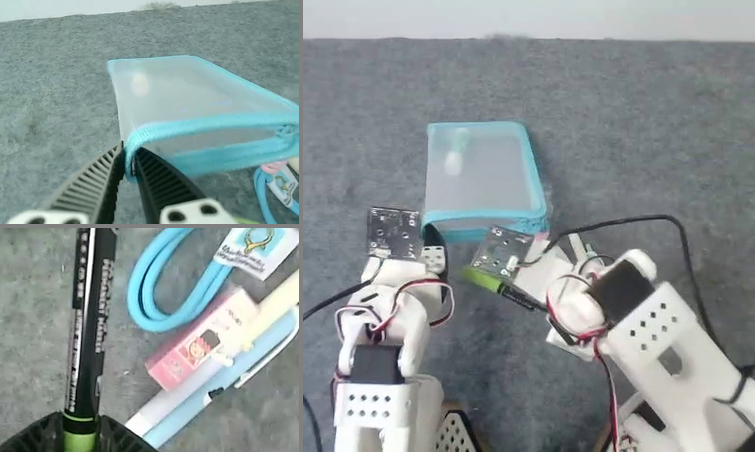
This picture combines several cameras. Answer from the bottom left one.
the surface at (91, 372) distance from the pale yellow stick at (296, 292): 5 inches
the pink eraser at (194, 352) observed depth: 8 inches
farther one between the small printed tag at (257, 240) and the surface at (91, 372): The small printed tag at (257, 240)
